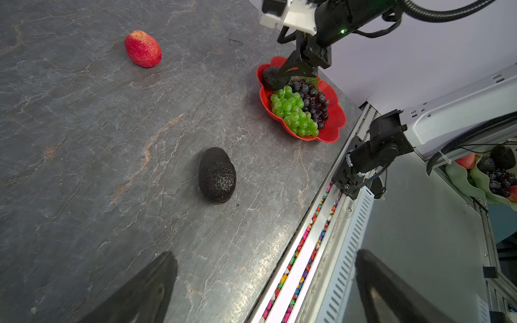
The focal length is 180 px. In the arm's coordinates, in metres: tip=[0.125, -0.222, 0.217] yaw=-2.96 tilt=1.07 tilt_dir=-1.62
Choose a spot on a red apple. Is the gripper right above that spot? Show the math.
Red apple: at (142, 47)
Going straight down, the gripper lands at: (203, 274)
Gap right in the image ≈ -0.164 m
Gap up in the image ≈ 0.327 m
Image right, in the arm's axes = (cos(yaw), sin(yaw)) = (cos(-2.96), sin(-2.96)) = (-0.984, -0.181)
Image up, in the arm's axes = (-sin(yaw), cos(yaw)) = (0.181, -0.984)
Move = gap right × image right + gap up × image up = -0.164 × (-0.984, -0.181) + 0.327 × (0.181, -0.984) = (0.221, -0.292) m
New position = tip + move = (0.125, -0.222) + (0.221, -0.292) = (0.346, -0.514) m
Distance to move = √(0.221² + (-0.292)²) = 0.366 m
Lined up (within 0.02 m)? 0.366 ≥ 0.02, so no
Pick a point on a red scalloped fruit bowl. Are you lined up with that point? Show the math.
Red scalloped fruit bowl: at (329, 135)
Going straight down, the gripper lands at: (203, 274)
Gap right in the image ≈ 0.251 m
Gap up in the image ≈ 0.272 m
Image right, in the arm's axes = (cos(yaw), sin(yaw)) = (cos(-2.96), sin(-2.96)) = (-0.984, -0.181)
Image up, in the arm's axes = (-sin(yaw), cos(yaw)) = (0.181, -0.984)
Move = gap right × image right + gap up × image up = 0.251 × (-0.984, -0.181) + 0.272 × (0.181, -0.984) = (-0.198, -0.313) m
New position = tip + move = (0.125, -0.222) + (-0.198, -0.313) = (-0.073, -0.535) m
Distance to move = √((-0.198)² + (-0.313)²) = 0.370 m
Lined up (within 0.02 m)? 0.370 ≥ 0.02, so no
